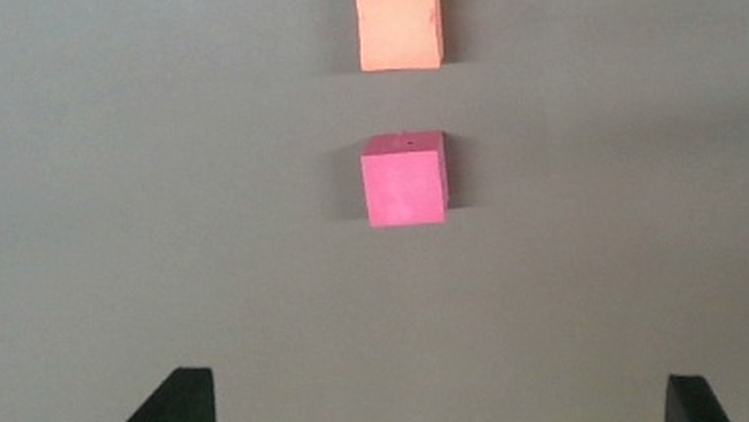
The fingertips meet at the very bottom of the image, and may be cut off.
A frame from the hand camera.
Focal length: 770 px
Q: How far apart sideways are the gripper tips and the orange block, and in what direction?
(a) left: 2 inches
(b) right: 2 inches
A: (a) left: 2 inches
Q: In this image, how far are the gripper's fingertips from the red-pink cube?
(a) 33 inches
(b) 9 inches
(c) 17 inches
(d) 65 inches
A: (c) 17 inches
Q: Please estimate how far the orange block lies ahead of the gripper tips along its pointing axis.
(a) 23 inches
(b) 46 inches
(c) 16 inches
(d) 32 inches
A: (c) 16 inches
